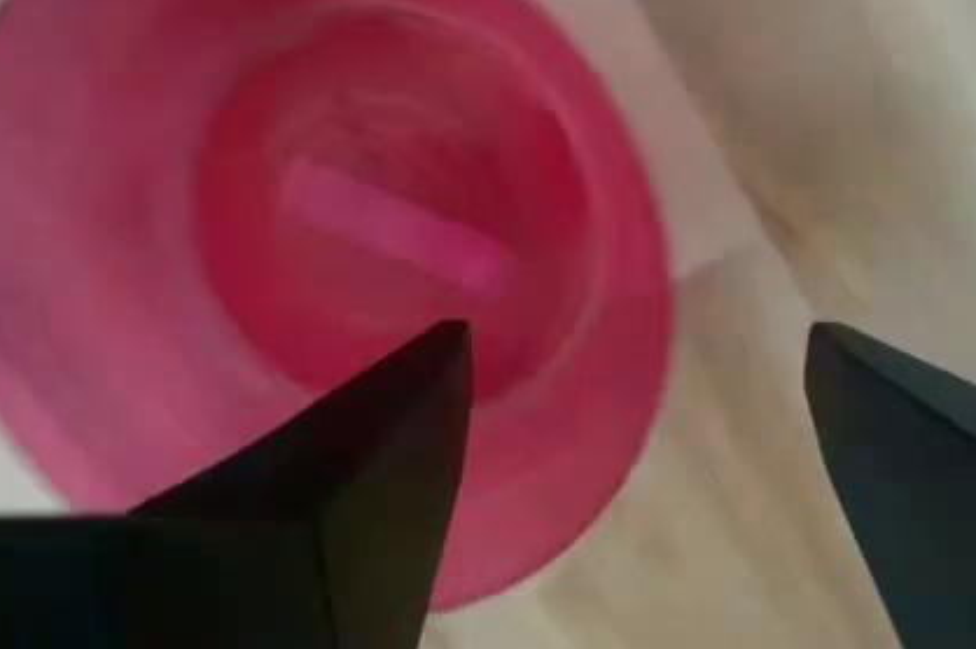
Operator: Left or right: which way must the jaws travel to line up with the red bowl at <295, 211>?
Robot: Left
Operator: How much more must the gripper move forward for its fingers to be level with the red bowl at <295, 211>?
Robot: About 6.4 centimetres
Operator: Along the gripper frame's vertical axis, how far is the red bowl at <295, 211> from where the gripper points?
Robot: Up by 0.1 centimetres
